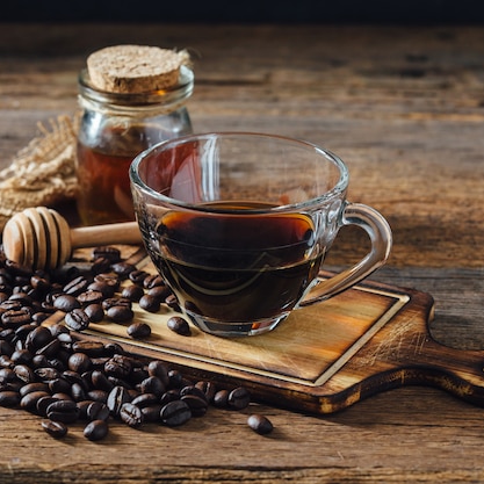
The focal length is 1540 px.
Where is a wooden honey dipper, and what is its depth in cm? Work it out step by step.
Position in the image: (57, 237)
Opposite edges: (2, 240), (139, 233)
Span in the image = √((139 − 2)² + (240 − 233)²) = 137 px
Physical span ≈ 6.6 cm
Depth = focal length × physical span ÷ span in the image = 1540 × 6.6 ÷ 137 = 74.2 cm
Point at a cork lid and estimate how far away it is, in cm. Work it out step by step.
Position in the image: (135, 69)
Opposite edges: (87, 70), (187, 62)
Span in the image = √((187 − 87)² + (70 − 62)²) = 100 px
Physical span ≈ 5.0 cm
Depth = focal length × physical span ÷ span in the image = 1540 × 5.0 ÷ 100 = 77.0 cm
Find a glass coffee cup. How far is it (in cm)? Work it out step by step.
Position in the image: (248, 225)
Opposite edges: (135, 200), (385, 258)
Span in the image = √((385 − 135)² + (258 − 200)²) = 257 px
Physical span ≈ 11.2 cm
Depth = focal length × physical span ÷ span in the image = 1540 × 11.2 ÷ 257 = 67.1 cm
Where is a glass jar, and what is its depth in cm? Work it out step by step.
Position in the image: (122, 142)
Opposite edges: (79, 215), (181, 66)
Span in the image = √((181 − 79)² + (215 − 66)²) = 181 px
Physical span ≈ 9.1 cm
Depth = focal length × physical span ÷ span in the image = 1540 × 9.1 ÷ 181 = 77.4 cm
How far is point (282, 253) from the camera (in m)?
0.65
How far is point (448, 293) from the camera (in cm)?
72.9
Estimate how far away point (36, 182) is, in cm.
83.0
